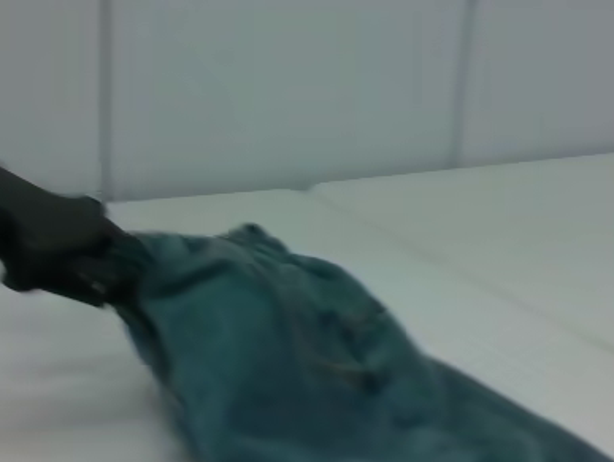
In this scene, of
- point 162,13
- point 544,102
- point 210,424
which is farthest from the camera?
point 544,102

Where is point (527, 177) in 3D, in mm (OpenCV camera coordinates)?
(231, -57, 1021)

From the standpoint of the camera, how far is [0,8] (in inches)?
29.88

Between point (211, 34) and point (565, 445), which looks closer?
point (565, 445)

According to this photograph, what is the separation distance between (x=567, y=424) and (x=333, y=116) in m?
0.489

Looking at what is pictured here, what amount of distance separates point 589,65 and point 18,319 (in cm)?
70.8

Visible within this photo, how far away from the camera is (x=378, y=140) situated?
972 millimetres

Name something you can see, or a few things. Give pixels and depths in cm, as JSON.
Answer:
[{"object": "shorts", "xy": [332, 408], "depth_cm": 45.8}]

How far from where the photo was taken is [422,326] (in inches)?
24.56

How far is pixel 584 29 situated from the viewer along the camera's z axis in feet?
3.389

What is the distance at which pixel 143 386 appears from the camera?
52.2cm

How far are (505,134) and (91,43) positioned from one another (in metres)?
0.467

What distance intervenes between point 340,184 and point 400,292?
0.958 ft

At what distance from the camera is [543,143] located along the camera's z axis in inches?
42.32

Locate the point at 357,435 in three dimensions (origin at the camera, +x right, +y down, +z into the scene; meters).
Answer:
(0.023, 0.094, 0.449)

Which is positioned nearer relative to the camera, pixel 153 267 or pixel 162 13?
pixel 153 267

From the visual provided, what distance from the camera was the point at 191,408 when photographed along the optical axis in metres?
0.446

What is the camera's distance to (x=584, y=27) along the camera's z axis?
103.2cm
